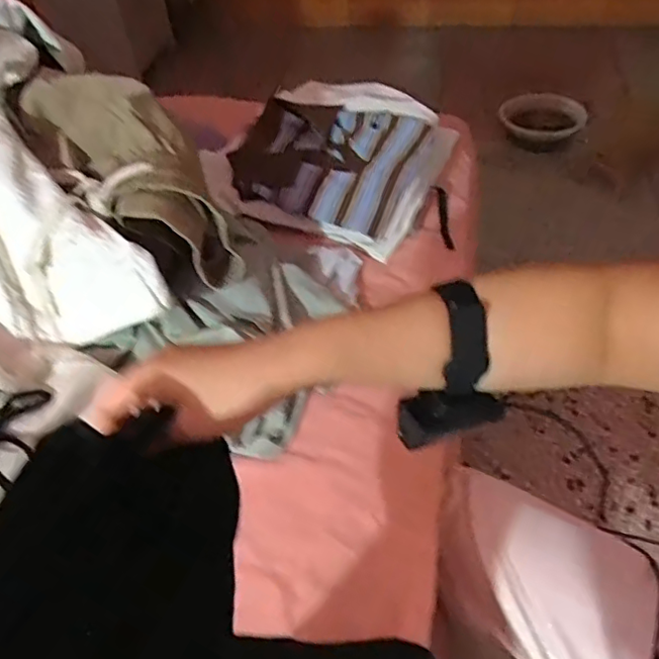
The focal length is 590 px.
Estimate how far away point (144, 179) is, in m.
0.606
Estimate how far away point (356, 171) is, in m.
0.822
